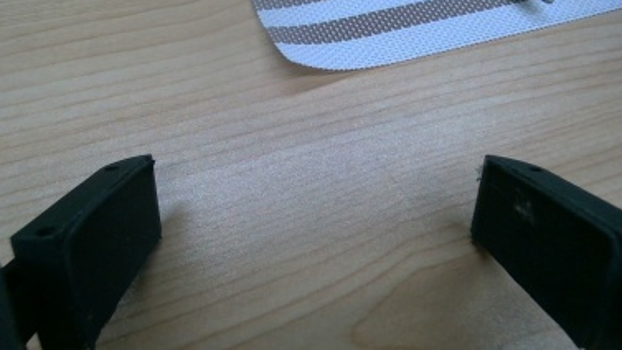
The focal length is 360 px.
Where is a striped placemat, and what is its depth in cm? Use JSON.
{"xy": [358, 10], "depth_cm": 13.7}
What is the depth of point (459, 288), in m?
0.092
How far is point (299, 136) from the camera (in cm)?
11.2
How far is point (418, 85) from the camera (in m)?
0.122
